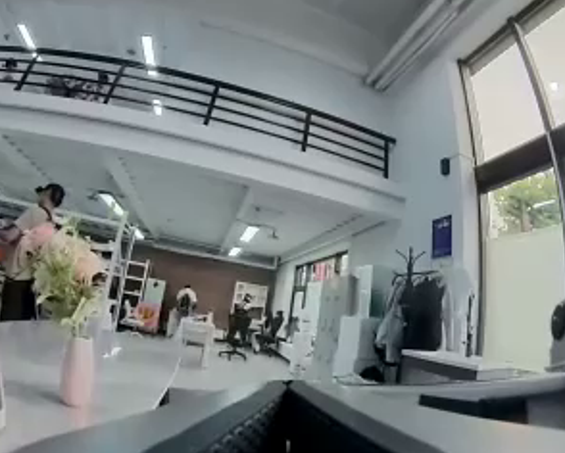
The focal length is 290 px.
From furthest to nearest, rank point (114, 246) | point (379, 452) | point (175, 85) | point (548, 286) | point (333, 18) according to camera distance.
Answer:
point (333, 18) → point (175, 85) → point (114, 246) → point (548, 286) → point (379, 452)

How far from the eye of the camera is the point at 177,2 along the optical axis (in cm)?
371.0

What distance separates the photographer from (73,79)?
304.7 centimetres

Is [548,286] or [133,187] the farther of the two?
[133,187]

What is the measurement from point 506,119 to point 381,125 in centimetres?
192.8

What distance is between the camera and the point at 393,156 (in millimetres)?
4158

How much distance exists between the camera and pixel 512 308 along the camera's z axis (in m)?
2.205

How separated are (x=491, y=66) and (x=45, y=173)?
6.755 metres

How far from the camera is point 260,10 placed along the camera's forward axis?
3980 millimetres

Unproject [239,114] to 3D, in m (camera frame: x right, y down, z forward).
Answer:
(-0.548, -1.429, 3.559)

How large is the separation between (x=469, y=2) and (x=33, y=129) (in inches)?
209.54

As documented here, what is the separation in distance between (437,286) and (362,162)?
2.111m

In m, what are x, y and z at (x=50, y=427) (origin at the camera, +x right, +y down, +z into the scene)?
(-0.343, 0.288, 0.303)

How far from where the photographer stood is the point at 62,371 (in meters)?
0.406

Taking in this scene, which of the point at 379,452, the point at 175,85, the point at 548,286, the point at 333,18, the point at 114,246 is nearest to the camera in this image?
the point at 379,452

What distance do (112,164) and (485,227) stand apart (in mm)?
4498

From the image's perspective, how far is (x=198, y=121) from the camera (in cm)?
352.0

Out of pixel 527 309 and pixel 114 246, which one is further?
pixel 114 246

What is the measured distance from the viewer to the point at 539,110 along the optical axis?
2.212m

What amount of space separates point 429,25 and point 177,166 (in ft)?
12.077

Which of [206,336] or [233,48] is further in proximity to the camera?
[206,336]

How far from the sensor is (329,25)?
4.232m

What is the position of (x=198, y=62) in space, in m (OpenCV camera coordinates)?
(-1.210, -2.391, 3.862)
